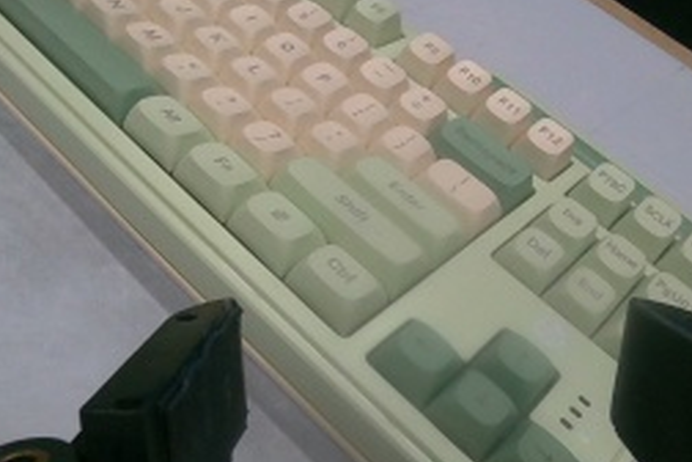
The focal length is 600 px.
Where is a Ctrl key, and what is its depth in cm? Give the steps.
Location: (333, 284)
Endpoints: (306, 257), (366, 317)
Size in the image = sqrt((366 - 306)^2 + (317 - 257)^2) = 85 px
Physical size: about 2.2 cm
Distance = focal length * physical size / size in the image = 600 * 2.2 / 85 = 15.5 cm
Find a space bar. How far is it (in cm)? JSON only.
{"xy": [61, 34], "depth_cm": 18.1}
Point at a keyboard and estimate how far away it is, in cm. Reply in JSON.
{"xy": [341, 177], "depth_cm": 18.2}
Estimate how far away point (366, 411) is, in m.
0.14
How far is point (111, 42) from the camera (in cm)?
18.6
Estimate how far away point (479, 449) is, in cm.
14.1
